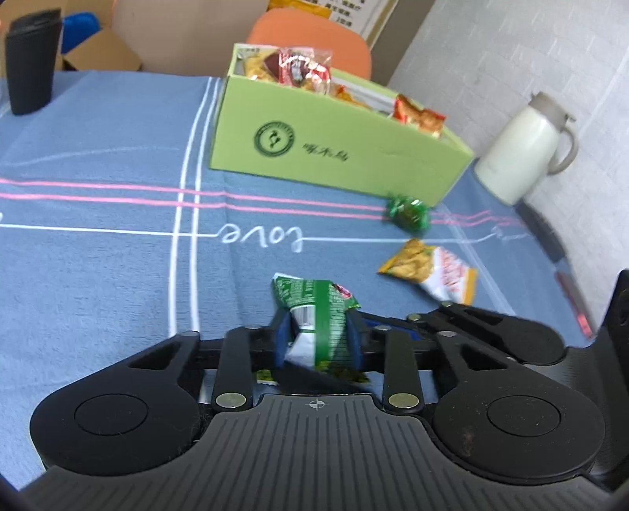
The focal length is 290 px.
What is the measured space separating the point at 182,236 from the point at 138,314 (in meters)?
0.067

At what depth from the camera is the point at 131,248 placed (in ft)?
0.537

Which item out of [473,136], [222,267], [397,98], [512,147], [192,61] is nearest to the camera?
[222,267]

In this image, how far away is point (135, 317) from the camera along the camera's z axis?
0.450 ft

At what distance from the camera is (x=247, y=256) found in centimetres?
20.0

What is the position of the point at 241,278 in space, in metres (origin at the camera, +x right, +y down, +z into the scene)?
(-0.052, 0.021, 0.186)

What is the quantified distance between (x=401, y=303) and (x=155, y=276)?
0.182m

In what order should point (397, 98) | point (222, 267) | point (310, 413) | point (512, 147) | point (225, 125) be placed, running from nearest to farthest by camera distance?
point (310, 413) → point (222, 267) → point (225, 125) → point (397, 98) → point (512, 147)

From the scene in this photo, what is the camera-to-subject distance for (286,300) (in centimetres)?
15.1

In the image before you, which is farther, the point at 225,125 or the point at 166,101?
the point at 166,101

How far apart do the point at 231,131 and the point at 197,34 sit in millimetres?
629

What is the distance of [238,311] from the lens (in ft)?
0.555

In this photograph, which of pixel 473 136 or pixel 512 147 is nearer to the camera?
pixel 512 147

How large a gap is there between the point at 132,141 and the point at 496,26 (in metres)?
0.979

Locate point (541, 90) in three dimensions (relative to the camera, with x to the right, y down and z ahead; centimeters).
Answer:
(55.5, -39.5, 50.5)

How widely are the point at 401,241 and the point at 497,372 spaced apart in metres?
0.228

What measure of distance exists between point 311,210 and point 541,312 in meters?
0.341

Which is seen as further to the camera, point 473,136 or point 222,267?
point 473,136

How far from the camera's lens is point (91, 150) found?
19.9 cm

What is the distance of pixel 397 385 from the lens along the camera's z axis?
0.068 meters

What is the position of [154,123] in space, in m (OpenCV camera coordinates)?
(-0.181, -0.134, 0.261)

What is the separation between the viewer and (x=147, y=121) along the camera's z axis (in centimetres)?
25.9

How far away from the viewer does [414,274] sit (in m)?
0.229
